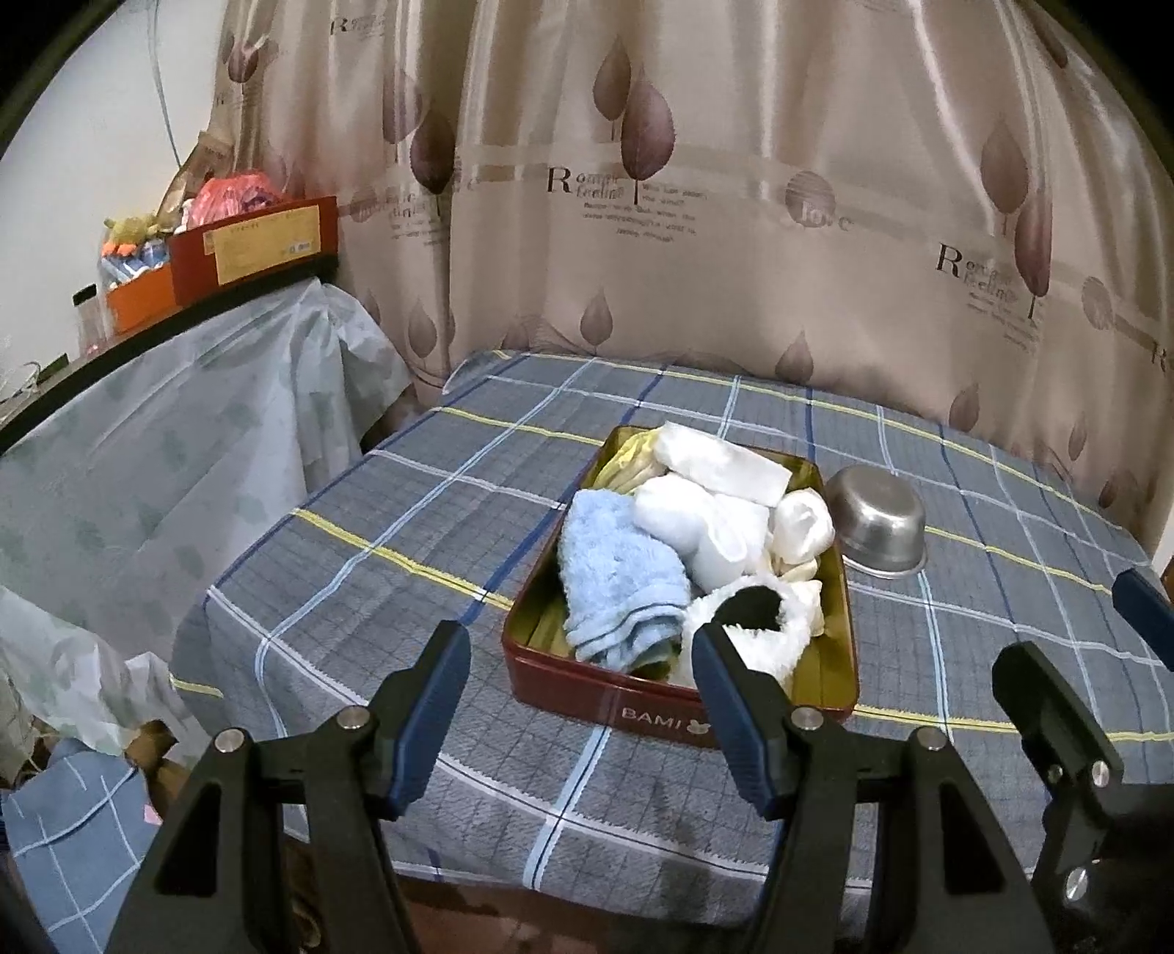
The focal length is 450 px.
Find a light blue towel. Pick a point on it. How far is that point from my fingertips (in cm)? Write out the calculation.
Where the fingertips would meet: at (577, 624), depth ≈ 13.1 cm
Light blue towel: at (625, 584), depth ≈ 23.1 cm
Ahead = object depth - fingertip depth = 23.1 - 13.1 = 10.0 cm
Right of the fingertips ≈ 2.4 cm
Down from the fingertips ≈ 0.5 cm
Total distance = √(ahead² + right² + down²) = √(10.0² + 2.4² + 0.5²) = 10.3 cm
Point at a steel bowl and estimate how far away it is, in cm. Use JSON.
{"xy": [878, 514], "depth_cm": 29.8}
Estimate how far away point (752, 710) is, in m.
0.078
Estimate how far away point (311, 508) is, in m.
0.351
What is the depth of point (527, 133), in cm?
46.6
